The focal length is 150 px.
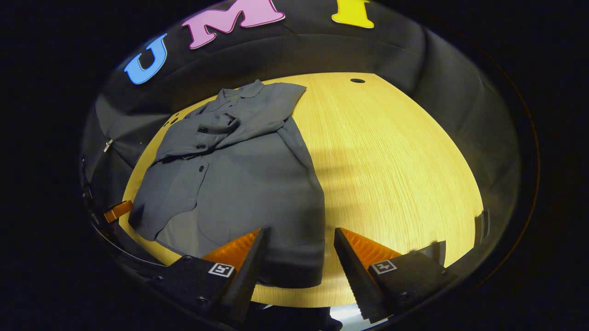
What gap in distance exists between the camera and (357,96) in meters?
0.328

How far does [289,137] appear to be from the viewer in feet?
0.830

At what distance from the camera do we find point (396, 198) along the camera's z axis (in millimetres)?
157

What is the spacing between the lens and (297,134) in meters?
0.253

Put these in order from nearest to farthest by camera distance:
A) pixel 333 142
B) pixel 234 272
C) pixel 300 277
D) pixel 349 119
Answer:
pixel 234 272 < pixel 300 277 < pixel 333 142 < pixel 349 119

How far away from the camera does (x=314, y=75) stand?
1.567 feet

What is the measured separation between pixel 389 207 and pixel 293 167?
148mm

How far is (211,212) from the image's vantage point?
193 millimetres

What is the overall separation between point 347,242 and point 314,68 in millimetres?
652

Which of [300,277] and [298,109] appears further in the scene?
[298,109]

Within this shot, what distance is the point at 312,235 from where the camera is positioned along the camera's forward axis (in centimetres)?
15.2

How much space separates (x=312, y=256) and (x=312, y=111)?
0.311 m

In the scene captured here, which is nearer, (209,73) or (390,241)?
(390,241)

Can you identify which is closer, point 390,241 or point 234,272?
point 234,272

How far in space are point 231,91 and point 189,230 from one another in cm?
58.4

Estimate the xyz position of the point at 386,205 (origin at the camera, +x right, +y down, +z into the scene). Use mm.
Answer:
(115, 51, 156)

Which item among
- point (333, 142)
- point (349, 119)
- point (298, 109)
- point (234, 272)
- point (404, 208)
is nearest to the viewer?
point (234, 272)

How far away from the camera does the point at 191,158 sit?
0.286 m

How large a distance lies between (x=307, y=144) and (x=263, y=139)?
87mm

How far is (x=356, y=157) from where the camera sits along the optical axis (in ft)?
0.689

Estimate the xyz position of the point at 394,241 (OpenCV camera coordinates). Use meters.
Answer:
(0.117, 0.096, 0.126)

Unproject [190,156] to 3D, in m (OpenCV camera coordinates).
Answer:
(-0.253, -0.034, 0.289)

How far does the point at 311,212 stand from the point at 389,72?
28.05 inches
